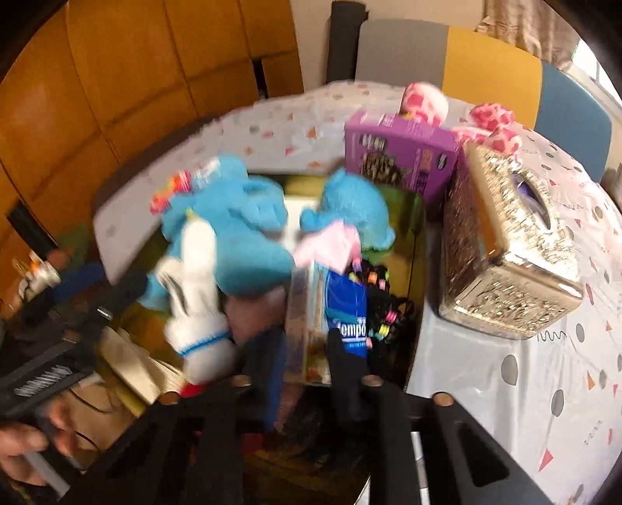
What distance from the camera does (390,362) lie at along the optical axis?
0.149m

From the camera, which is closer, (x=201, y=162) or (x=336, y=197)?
(x=336, y=197)

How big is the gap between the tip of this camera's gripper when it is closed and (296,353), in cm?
1.2

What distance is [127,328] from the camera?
21.8cm

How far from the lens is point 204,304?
0.562 ft

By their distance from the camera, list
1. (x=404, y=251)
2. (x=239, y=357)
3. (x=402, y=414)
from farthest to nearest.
(x=404, y=251) → (x=239, y=357) → (x=402, y=414)

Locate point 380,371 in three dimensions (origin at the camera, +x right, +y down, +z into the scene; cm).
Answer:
(5.0, 6.8, 14.6)

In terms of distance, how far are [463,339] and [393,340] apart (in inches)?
3.34

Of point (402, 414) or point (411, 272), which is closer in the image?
point (402, 414)

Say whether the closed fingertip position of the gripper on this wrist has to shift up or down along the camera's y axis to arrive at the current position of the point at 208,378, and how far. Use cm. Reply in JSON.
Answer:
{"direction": "down", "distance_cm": 4.2}

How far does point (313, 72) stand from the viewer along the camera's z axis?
108.3cm

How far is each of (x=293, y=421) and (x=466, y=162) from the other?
0.847ft

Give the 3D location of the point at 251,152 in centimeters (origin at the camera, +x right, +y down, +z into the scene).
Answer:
(-10.5, -23.2, 41.7)

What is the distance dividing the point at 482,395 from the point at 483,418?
0.022m

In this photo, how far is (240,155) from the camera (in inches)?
16.56

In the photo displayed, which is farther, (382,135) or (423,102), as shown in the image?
(423,102)

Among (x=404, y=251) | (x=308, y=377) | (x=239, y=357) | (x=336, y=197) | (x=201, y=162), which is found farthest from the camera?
(x=201, y=162)

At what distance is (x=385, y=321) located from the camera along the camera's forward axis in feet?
0.523

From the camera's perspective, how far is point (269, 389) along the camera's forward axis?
7.5 centimetres

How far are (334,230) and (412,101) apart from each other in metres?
0.243

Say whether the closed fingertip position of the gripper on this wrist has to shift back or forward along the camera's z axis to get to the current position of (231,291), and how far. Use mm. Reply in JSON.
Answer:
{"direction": "forward", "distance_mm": 48}

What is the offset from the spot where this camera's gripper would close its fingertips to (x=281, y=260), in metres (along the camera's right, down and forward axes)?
(-0.017, -0.044, 0.026)

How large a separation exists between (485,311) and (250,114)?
0.721 metres

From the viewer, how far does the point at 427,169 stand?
0.207 metres

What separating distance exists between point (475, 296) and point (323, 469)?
172 millimetres

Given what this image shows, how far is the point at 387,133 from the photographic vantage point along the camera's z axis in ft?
0.654

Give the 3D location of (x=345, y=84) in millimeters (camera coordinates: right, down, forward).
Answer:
(150, -697, 681)
